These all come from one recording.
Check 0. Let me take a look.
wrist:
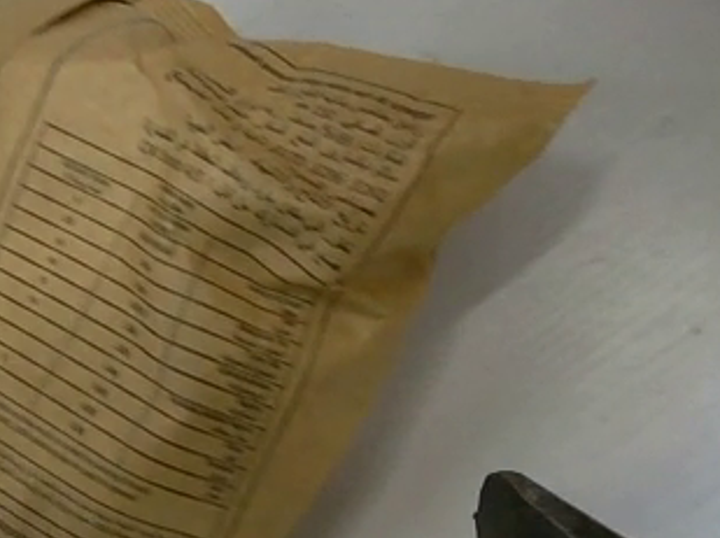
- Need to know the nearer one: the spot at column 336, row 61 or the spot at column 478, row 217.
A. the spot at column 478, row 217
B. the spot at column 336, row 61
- B
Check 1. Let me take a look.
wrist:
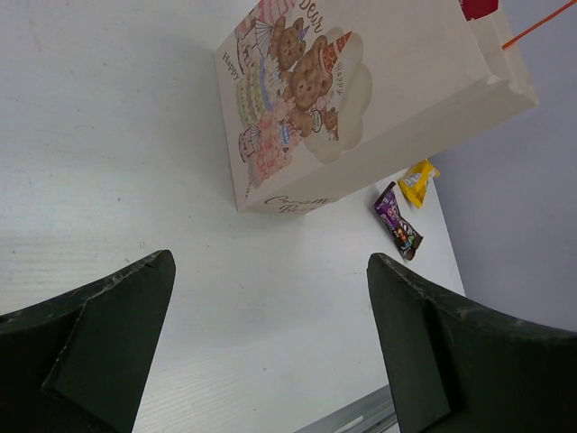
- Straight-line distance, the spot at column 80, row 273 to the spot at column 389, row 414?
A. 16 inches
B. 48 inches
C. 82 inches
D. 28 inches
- A
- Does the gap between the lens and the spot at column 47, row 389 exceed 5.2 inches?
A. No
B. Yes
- A
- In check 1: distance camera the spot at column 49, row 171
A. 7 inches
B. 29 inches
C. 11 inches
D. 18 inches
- C
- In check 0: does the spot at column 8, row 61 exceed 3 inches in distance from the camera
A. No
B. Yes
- B
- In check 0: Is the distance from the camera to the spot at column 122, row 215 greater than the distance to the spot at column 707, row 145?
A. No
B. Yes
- A
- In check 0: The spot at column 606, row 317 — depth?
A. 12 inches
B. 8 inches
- B
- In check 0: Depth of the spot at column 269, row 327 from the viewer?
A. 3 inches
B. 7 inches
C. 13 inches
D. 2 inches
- B
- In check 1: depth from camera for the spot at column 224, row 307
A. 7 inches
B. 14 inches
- B
